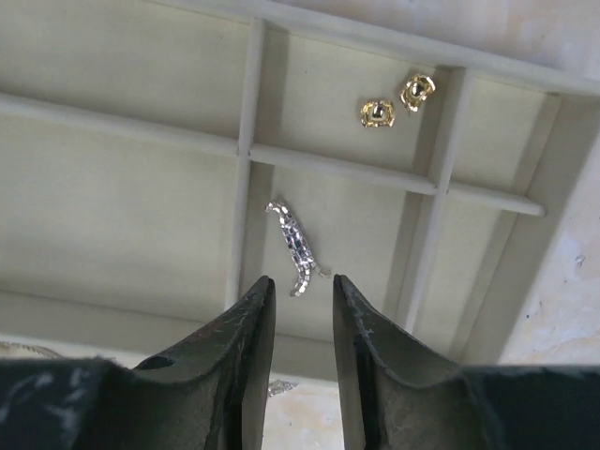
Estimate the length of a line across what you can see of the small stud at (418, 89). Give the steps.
True size ≈ 1.3 cm
Edges: (404, 105), (429, 77)
Apparent size = √((429 − 404)² + (105 − 77)²) = 38 px
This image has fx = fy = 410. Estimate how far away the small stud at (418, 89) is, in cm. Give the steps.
Depth = focal length × true size ÷ apparent size = 410 × 1.3 ÷ 38 = 14.0 cm
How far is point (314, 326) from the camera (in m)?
0.18
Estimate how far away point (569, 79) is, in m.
0.13
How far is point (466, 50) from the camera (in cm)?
12.9
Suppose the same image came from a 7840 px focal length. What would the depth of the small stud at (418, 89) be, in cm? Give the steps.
Depth = focal length × true size ÷ apparent size = 7840 × 1.3 ÷ 38 = 268.2 cm
